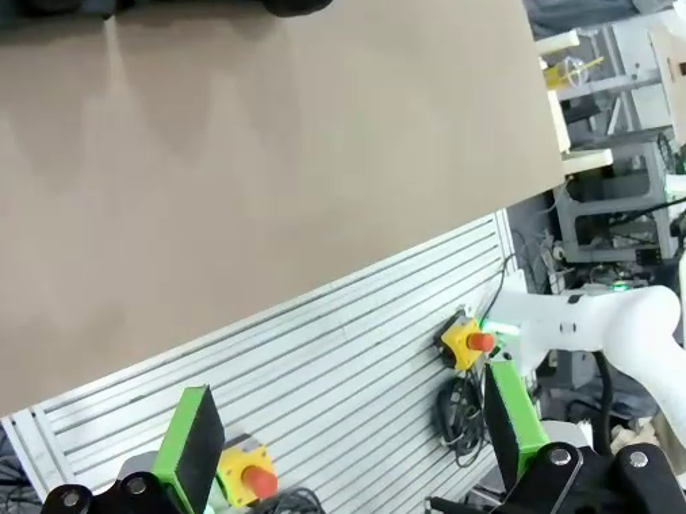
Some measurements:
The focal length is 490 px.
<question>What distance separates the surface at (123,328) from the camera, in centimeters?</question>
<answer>45.6</answer>
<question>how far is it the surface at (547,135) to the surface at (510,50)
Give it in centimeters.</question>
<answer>20.5</answer>
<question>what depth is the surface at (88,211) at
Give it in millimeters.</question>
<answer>434</answer>
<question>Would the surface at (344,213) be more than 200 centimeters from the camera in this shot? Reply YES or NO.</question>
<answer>NO.</answer>
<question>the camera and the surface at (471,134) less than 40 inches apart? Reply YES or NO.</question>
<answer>YES.</answer>
